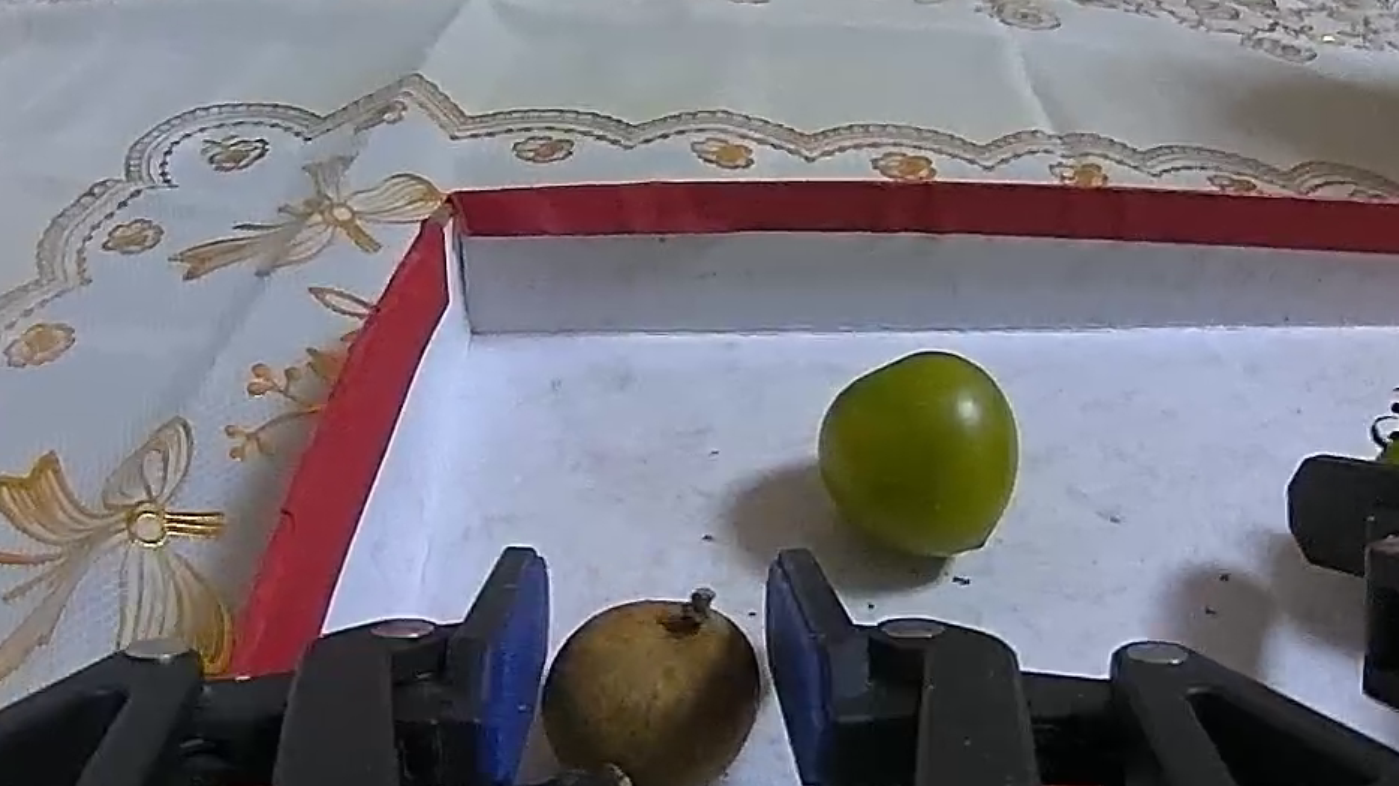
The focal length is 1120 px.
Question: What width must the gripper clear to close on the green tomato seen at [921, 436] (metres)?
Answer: Probably around 0.034 m.

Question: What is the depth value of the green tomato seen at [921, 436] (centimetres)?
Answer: It's 17.7 cm away.

